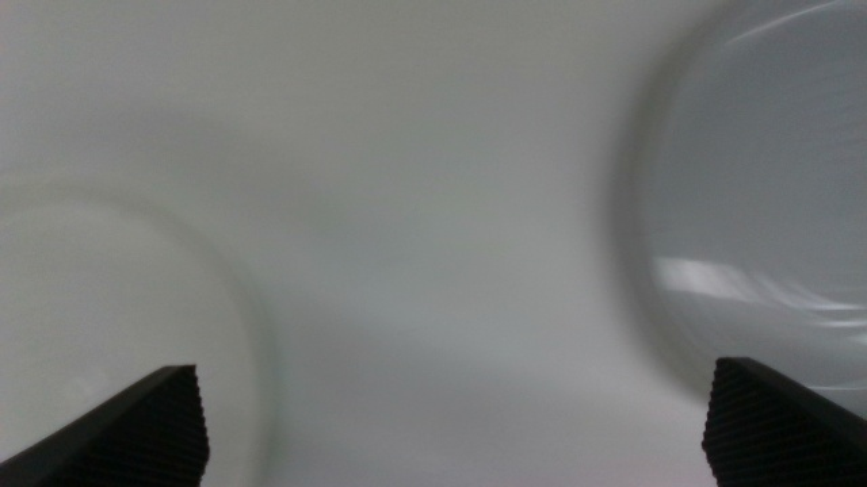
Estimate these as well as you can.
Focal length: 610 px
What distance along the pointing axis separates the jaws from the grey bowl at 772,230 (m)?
0.147 m.
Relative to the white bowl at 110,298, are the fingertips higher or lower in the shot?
Lower.
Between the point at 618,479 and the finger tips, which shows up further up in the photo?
The finger tips.
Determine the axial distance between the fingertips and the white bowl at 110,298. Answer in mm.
131 mm.
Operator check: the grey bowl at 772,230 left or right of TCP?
Right.
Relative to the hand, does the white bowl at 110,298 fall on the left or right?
Left.
